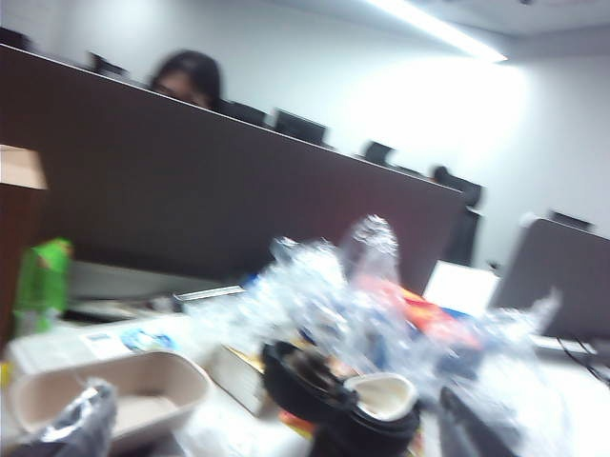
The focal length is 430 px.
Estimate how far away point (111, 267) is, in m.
0.71
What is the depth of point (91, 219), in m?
0.70
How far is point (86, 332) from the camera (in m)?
0.55
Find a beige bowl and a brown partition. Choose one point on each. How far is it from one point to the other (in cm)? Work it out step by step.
Beige bowl: at (152, 405), depth: about 50.5 cm
Brown partition: at (229, 191), depth: about 77.6 cm
Gap in the image plane: about 27.4 cm
Depth gap = 77.6 - 50.5 = 27.1 cm
Total distance = sqrt(gap in the image plane^2 + depth gap^2) = sqrt(27.4^2 + 27.1^2) = 38.5 cm
